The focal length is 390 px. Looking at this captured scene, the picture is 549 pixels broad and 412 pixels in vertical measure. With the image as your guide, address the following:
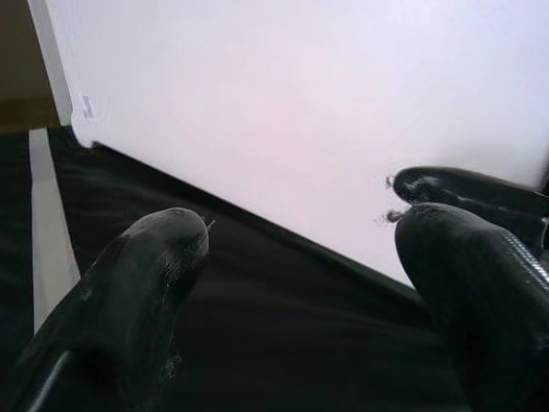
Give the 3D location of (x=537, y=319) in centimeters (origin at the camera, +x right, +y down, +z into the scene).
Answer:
(3.9, 1.7, 5.8)

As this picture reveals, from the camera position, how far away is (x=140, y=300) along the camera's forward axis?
0.064 metres

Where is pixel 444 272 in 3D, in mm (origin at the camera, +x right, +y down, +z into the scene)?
(33, 13, 77)

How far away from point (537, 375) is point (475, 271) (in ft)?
0.058

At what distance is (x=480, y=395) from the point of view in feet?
0.229

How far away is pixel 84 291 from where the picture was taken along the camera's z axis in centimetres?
6.3

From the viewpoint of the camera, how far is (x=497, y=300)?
0.209ft

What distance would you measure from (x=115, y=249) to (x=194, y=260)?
19mm

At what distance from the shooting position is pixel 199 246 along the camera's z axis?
9.0cm

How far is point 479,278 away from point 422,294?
25 millimetres

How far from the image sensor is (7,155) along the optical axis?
0.737m

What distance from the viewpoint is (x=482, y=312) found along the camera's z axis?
6.6cm

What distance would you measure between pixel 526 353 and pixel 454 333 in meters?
0.017

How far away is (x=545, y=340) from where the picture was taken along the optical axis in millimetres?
57

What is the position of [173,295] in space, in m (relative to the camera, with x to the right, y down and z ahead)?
(-0.020, 0.018, 0.076)

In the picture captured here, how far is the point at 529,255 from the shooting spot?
67 mm

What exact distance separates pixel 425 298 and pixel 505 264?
1.05 inches
